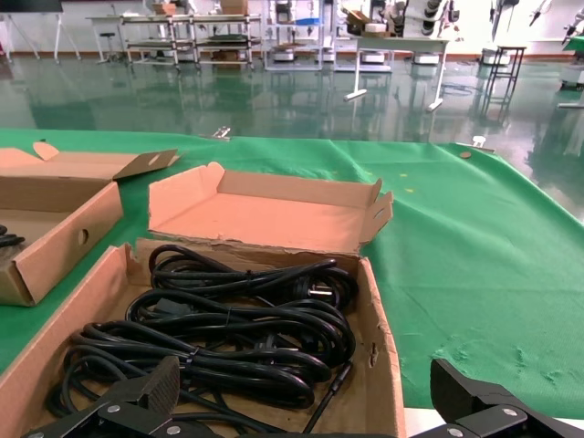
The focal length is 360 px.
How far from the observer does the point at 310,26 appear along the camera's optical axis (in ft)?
15.125

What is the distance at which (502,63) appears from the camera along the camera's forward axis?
4177 mm

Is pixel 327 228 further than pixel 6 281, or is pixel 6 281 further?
pixel 327 228

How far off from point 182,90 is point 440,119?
8.914ft

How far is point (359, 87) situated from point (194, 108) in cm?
170.2

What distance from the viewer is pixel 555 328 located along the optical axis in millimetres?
309

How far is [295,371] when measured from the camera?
237mm

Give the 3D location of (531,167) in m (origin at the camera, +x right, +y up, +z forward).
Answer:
(1.466, 0.328, 2.181)

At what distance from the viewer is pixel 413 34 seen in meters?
2.706

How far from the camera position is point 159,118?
3.206m

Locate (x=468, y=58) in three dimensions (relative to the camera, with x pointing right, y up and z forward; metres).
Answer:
(2.192, 2.030, 4.439)

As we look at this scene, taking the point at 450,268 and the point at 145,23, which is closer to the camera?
the point at 450,268

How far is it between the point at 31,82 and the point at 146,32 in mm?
1709

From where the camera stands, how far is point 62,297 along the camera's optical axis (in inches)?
14.08

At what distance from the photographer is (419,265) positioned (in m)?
0.384

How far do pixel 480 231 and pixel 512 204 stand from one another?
0.311 feet

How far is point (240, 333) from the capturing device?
28.5 cm

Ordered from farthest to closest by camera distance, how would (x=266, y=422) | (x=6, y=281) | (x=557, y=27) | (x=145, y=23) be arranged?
(x=145, y=23), (x=557, y=27), (x=6, y=281), (x=266, y=422)

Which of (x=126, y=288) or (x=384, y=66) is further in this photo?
(x=384, y=66)

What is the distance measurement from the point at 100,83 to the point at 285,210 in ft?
15.731

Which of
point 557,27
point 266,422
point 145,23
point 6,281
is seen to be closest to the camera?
point 266,422

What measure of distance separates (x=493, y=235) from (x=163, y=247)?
0.377 meters

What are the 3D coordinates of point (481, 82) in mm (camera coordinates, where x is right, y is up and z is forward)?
(2049, 1509, 3869)
